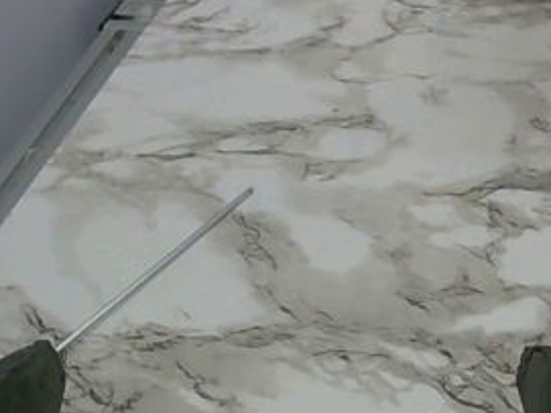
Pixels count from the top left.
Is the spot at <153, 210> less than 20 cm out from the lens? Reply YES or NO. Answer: NO.
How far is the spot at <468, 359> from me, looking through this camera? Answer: Around 30.6 cm.
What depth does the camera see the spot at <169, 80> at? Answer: 47.7 cm.
